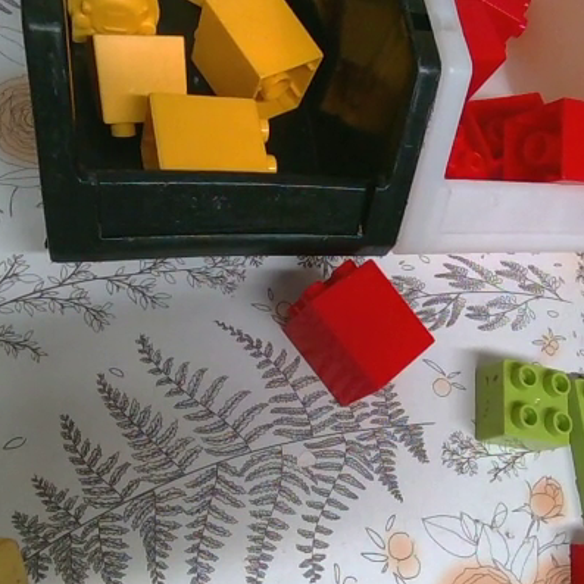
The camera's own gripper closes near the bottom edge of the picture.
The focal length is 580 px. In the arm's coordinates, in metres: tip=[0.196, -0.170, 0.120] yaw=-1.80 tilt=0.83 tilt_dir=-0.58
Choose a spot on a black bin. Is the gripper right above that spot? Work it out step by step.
Black bin: pixel (219, 211)
Where the gripper would land: (193, 551)
Offset right in the picture ~ -0.004 m
Offset up in the picture ~ 0.105 m
Picture right, in the arm's axes = (cos(yaw), sin(yaw)) = (cos(-1.80), sin(-1.80)) = (-0.227, -0.974)
Picture up, in the arm's axes = (-sin(yaw), cos(yaw)) = (0.974, -0.227)
Move = offset right * picture right + offset up * picture up = -0.004 * (-0.227, -0.974) + 0.105 * (0.974, -0.227) = (0.103, -0.020) m
Goal = tip + move = (0.196, -0.170) + (0.103, -0.020) = (0.299, -0.190) m
Distance to move = sqrt(0.103**2 + (-0.020)**2) = 0.105 m
Lined up (within 0.02 m)? 0.105 >= 0.02, so no
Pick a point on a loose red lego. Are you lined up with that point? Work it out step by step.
Loose red lego: pixel (359, 328)
Where the gripper would land: (193, 551)
Offset right in the picture ~ 0.048 m
Offset up in the picture ~ 0.073 m
Picture right, in the arm's axes = (cos(yaw), sin(yaw)) = (cos(-1.80), sin(-1.80)) = (-0.227, -0.974)
Picture up, in the arm's axes = (-sin(yaw), cos(yaw)) = (0.974, -0.227)
Move = offset right * picture right + offset up * picture up = 0.048 * (-0.227, -0.974) + 0.073 * (0.974, -0.227) = (0.060, -0.063) m
Goal = tip + move = (0.196, -0.170) + (0.060, -0.063) = (0.256, -0.233) m
Distance to move = sqrt(0.060**2 + (-0.063)**2) = 0.087 m
Lined up (within 0.02 m)? 0.087 >= 0.02, so no
